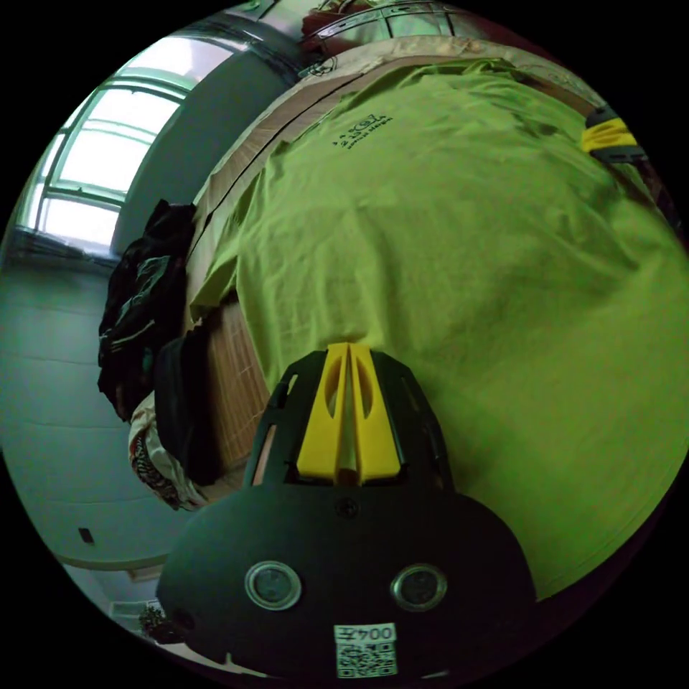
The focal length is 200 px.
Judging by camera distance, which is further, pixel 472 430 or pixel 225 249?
pixel 225 249

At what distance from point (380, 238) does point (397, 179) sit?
101mm

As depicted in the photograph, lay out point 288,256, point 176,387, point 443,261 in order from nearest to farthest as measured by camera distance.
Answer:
point 443,261 < point 288,256 < point 176,387

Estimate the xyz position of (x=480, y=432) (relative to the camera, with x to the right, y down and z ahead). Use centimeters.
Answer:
(12.4, 7.5, 15.5)

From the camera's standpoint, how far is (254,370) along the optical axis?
0.331 meters

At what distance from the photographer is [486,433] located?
152 millimetres

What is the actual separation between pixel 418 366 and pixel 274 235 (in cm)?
35.2

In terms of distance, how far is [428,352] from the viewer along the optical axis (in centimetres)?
18.6

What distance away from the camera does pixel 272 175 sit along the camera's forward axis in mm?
403

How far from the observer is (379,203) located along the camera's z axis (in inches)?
8.81

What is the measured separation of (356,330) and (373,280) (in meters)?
0.061

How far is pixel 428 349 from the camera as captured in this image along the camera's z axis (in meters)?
0.185

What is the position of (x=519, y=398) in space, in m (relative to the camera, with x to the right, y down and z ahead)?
(0.158, 0.043, 0.141)

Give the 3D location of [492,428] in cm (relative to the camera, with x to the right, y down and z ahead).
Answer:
(13.4, 7.1, 15.0)

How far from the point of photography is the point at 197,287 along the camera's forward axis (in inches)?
23.31

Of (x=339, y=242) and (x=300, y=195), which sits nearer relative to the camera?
(x=339, y=242)

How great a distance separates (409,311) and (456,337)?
5.3 cm

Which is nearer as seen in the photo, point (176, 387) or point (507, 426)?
point (507, 426)

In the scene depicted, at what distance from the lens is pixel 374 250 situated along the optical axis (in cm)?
22.4

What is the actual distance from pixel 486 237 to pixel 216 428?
59.7 centimetres

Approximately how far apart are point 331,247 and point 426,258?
136 mm

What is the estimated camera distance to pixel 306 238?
294 mm

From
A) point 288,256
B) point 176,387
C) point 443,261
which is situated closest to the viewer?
point 443,261
